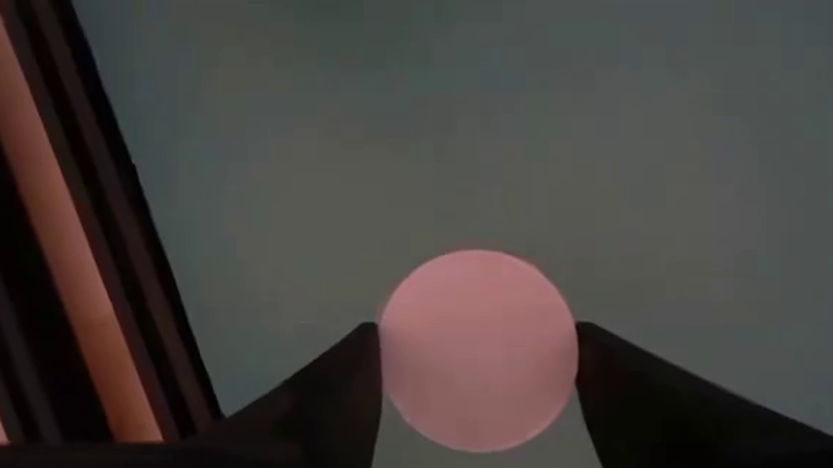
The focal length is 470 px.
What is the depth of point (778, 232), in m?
0.17
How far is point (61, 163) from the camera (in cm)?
18.1
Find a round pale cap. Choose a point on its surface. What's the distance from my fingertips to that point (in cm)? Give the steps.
Where the fingertips would meet: at (480, 347), depth ≈ 11.0 cm
Round pale cap: at (477, 348), depth ≈ 10.3 cm
Ahead = object depth - fingertip depth = 10.3 - 11.0 = -0.7 cm
Right of the fingertips ≈ -0.1 cm
Down from the fingertips ≈ -0.1 cm
Total distance = √(ahead² + right² + down²) = √((-0.7)² + (-0.1)² + (-0.1)²) = 0.7 cm
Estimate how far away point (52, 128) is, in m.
0.18
